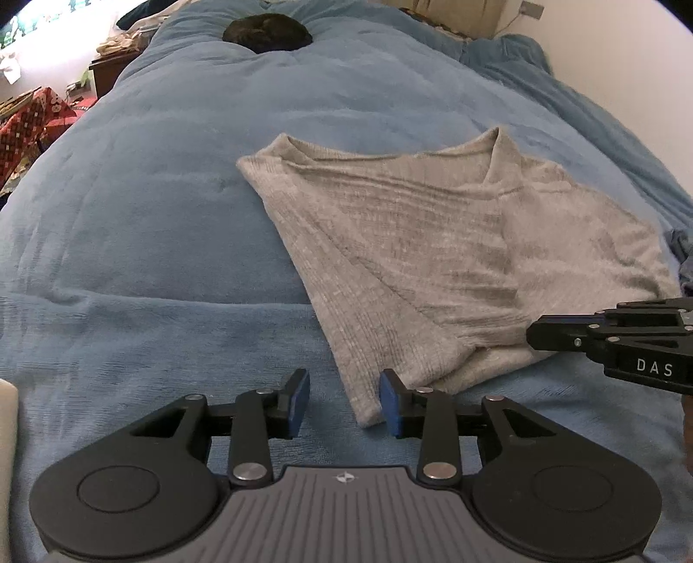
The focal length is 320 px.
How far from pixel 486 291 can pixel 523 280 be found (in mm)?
41

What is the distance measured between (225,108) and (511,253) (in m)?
0.36

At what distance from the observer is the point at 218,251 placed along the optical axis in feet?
0.65

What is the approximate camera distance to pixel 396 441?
152 mm

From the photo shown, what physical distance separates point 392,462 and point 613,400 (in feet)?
0.57

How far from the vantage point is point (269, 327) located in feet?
0.57

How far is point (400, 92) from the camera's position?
1.301 feet

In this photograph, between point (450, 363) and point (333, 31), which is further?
point (333, 31)

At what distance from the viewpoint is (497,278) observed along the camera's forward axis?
0.22 metres

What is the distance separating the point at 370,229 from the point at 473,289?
0.275 feet

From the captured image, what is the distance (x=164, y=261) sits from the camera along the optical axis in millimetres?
181

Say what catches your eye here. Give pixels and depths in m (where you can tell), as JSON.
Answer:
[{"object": "sweater", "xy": [412, 259], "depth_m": 0.218}, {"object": "wall", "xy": [627, 65]}]

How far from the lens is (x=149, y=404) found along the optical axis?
0.13 meters

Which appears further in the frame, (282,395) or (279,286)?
(279,286)

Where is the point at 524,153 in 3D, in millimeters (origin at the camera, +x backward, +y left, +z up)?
(-332, -224, 191)

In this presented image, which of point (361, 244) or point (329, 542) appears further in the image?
point (361, 244)

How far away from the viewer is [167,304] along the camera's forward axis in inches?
6.46

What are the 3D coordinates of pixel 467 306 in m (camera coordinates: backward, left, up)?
(-0.200, -0.078, -0.001)
